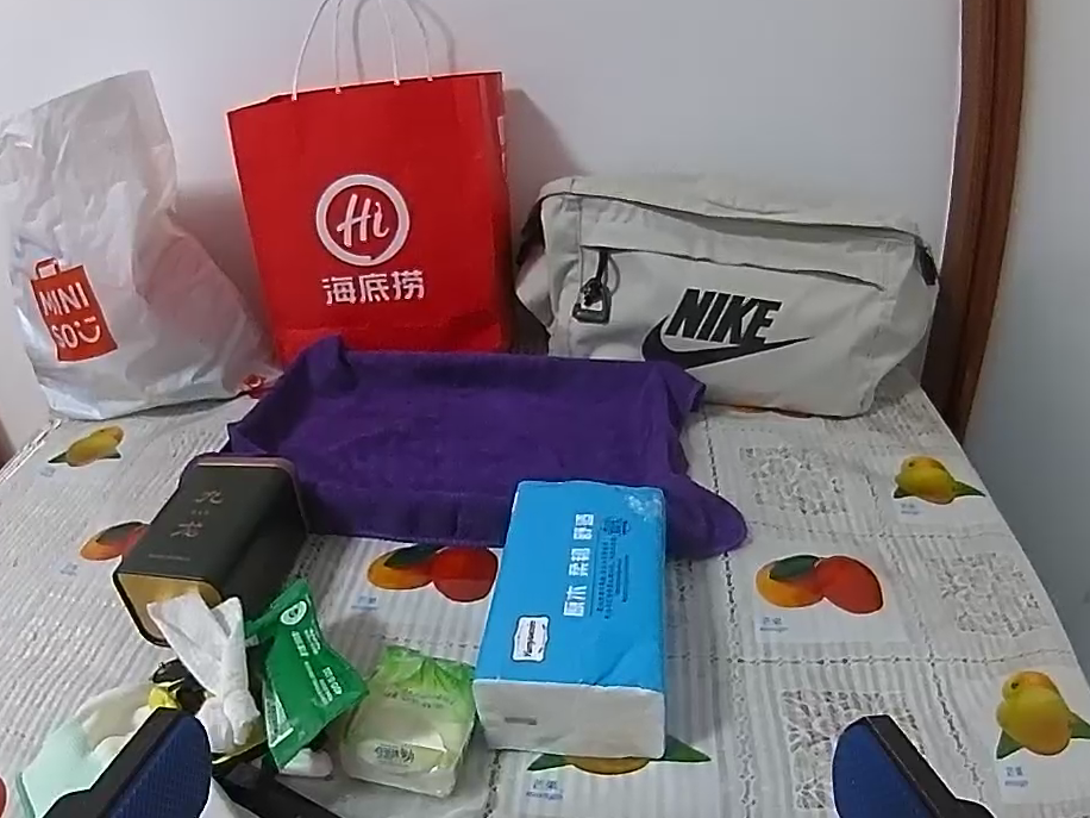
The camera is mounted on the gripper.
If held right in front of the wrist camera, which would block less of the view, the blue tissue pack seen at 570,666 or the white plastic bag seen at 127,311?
the blue tissue pack
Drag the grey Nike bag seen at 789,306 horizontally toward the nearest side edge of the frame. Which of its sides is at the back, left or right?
left
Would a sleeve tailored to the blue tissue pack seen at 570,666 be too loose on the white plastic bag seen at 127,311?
no
